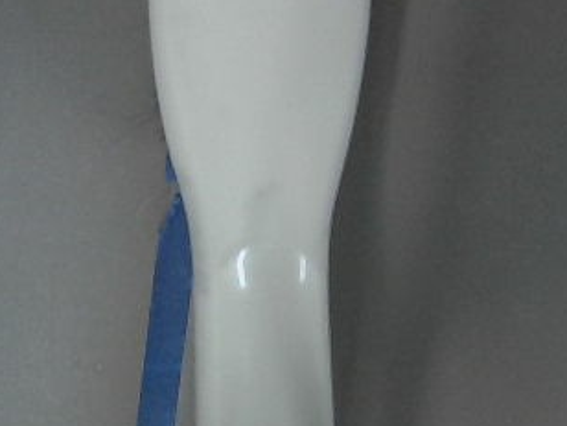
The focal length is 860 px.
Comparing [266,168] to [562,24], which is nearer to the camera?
[266,168]

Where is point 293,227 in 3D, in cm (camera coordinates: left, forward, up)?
(-0.2, 15.2, -0.3)

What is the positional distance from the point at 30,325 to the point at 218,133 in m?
0.090

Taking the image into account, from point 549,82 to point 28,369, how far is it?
0.152 meters

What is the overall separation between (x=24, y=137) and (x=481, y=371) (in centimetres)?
13.6

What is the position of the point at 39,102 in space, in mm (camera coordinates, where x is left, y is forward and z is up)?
(58, 202, 27)

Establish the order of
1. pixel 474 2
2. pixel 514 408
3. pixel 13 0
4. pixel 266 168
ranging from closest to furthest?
pixel 266 168 → pixel 13 0 → pixel 474 2 → pixel 514 408

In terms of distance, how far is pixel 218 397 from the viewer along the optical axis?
147mm

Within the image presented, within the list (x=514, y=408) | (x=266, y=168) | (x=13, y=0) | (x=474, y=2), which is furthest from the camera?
(x=514, y=408)

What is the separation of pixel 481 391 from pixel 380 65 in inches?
3.69

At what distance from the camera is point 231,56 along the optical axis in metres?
0.156

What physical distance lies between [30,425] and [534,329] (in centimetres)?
13.8

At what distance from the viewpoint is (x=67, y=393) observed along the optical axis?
0.715ft

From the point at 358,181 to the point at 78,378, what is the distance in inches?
3.48

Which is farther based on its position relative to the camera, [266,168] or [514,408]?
[514,408]

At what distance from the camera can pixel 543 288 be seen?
0.779ft

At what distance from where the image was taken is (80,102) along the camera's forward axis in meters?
0.204

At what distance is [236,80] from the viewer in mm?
155

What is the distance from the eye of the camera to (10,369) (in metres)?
0.214

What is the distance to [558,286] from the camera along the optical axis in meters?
0.238

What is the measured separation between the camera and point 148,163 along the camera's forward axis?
210 millimetres

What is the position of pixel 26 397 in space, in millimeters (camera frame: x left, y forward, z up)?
(67, 216, -48)

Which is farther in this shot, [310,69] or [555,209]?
[555,209]
